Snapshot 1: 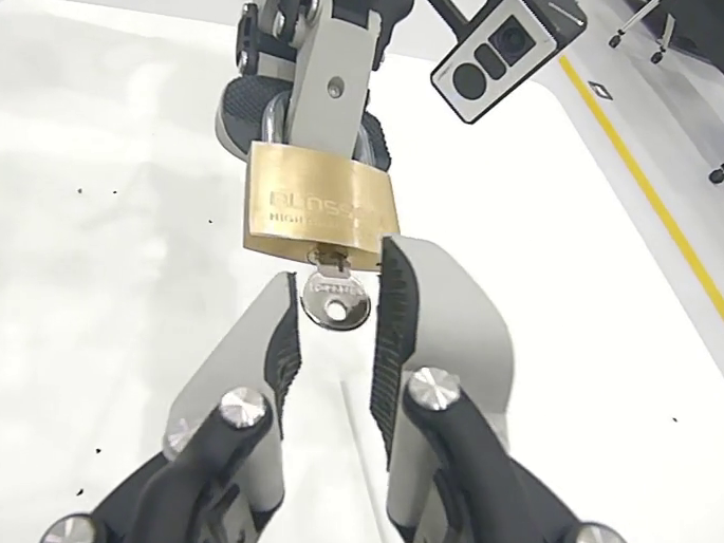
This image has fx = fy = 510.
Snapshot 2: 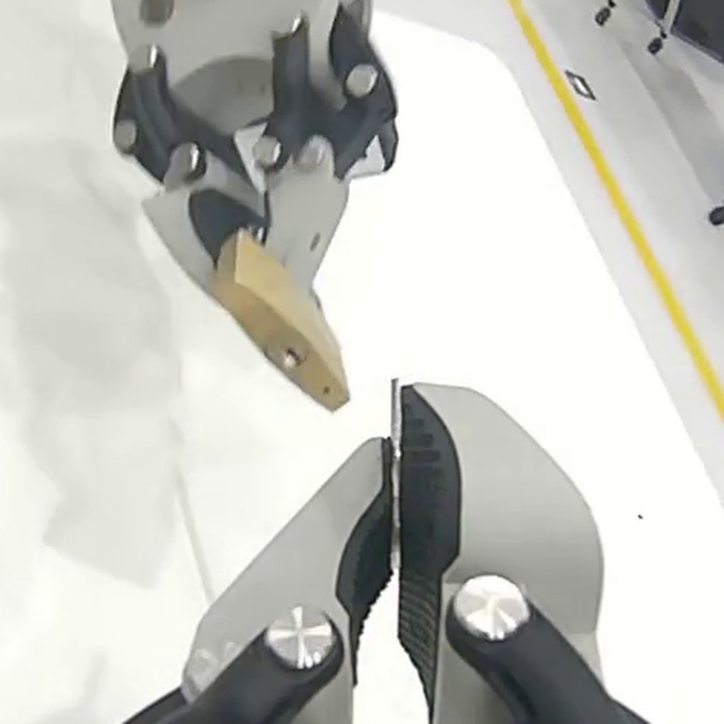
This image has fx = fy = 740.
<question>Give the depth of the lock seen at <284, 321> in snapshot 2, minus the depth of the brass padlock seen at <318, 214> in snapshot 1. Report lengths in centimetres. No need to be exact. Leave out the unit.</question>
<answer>5</answer>
